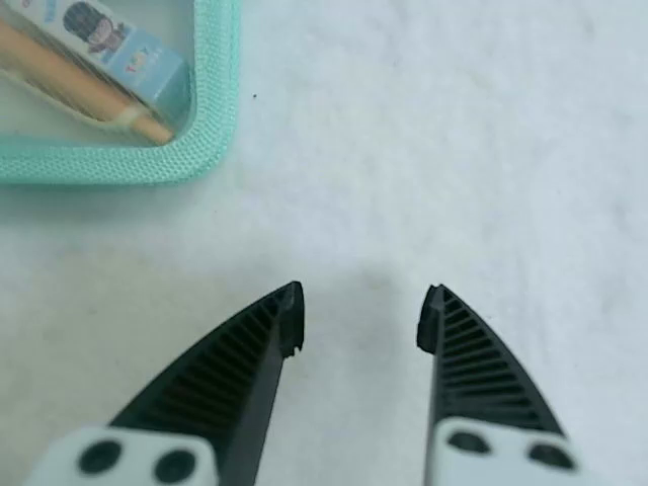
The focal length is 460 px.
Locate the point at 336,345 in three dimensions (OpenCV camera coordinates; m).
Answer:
(0.001, 0.039, 0.175)

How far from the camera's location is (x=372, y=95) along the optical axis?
0.612ft

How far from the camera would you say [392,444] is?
171 mm

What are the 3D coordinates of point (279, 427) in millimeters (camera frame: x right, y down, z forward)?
(-20, 68, 169)

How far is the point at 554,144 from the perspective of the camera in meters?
0.188

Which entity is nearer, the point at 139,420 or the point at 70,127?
the point at 139,420

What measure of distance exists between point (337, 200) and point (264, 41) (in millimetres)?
72

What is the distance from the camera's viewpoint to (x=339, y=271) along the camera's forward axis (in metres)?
0.178

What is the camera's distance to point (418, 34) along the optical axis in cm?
19.0

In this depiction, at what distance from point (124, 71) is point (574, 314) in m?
0.192

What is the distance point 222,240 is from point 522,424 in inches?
4.96

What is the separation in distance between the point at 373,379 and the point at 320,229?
0.200ft

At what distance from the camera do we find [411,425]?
17.3cm

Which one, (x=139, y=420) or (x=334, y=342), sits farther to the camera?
(x=334, y=342)

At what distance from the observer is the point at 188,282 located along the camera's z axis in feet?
0.573

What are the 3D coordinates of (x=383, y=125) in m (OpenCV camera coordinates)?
(0.020, -0.048, 0.185)

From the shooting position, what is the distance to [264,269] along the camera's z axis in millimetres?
177

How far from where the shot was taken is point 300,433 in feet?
0.556

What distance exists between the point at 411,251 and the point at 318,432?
77mm

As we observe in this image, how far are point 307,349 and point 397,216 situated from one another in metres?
0.063

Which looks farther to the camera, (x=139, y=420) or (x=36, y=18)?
(x=36, y=18)
